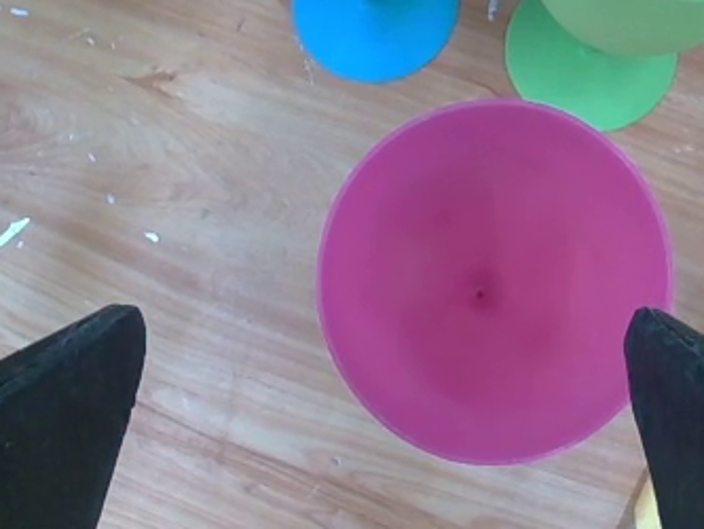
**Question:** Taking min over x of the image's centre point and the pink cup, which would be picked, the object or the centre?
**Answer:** The centre.

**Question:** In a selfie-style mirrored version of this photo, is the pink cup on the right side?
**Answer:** No.

